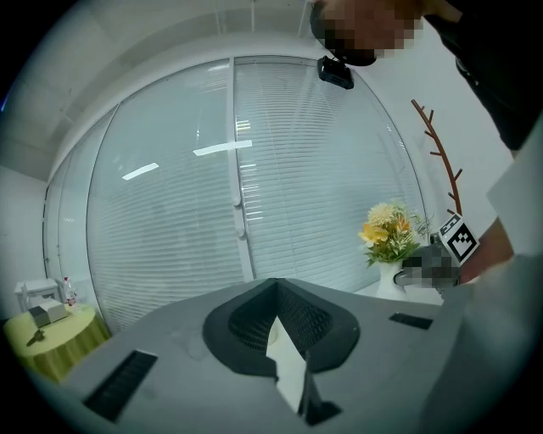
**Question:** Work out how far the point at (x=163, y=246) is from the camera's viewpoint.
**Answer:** 38.7 centimeters

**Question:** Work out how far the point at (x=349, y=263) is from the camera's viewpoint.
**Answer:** 46.4 centimeters

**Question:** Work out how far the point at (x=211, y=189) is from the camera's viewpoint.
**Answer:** 44.0 centimeters

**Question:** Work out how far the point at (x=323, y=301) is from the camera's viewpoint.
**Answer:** 6.3 centimeters

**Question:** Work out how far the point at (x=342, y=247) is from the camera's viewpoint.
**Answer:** 47.0 centimeters

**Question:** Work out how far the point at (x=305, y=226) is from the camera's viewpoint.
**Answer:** 46.4 centimeters

